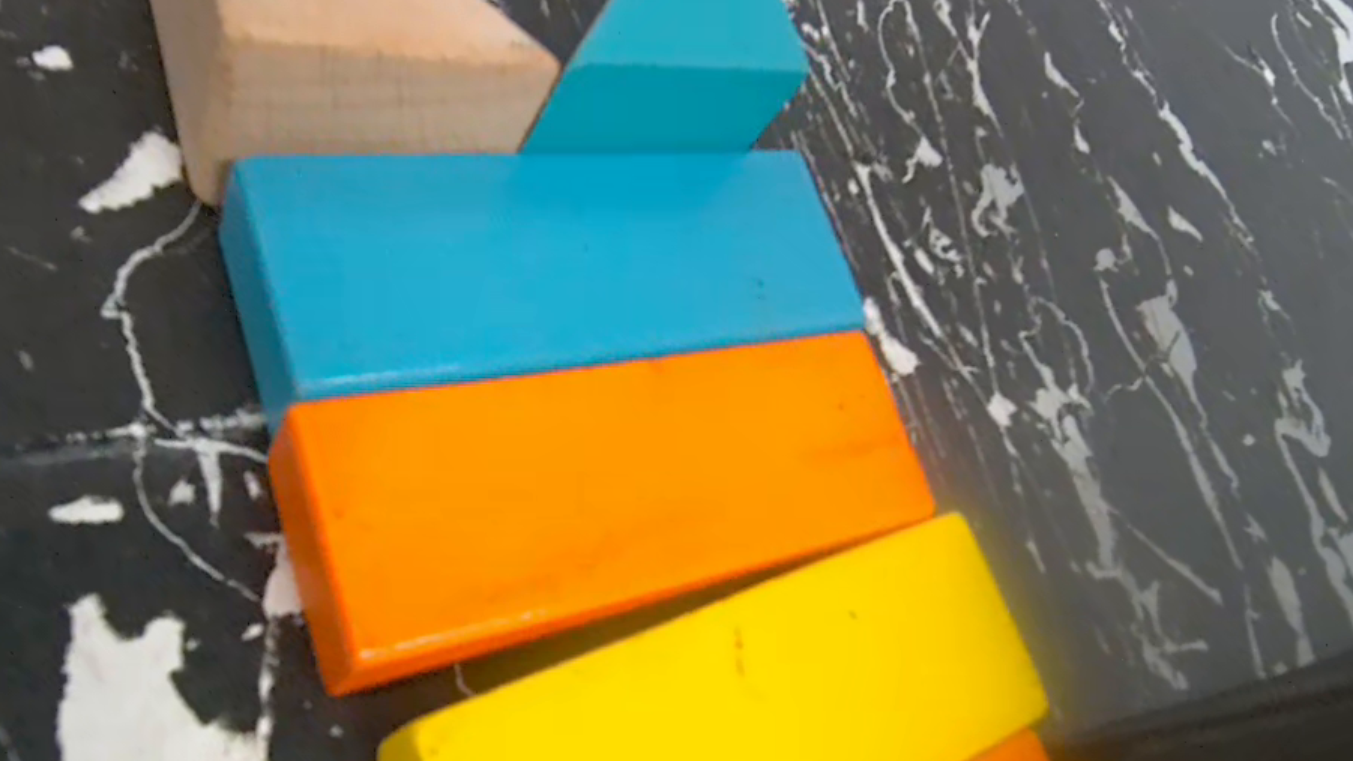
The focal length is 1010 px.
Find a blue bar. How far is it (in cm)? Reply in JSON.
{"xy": [547, 272], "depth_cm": 12.9}
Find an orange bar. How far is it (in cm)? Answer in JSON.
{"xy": [595, 503], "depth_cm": 12.1}
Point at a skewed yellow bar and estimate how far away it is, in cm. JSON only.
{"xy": [718, 748], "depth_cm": 11.3}
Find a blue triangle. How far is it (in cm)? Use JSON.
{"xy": [688, 29], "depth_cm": 13.2}
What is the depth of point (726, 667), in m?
0.12
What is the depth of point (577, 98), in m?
0.13
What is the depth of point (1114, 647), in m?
0.17
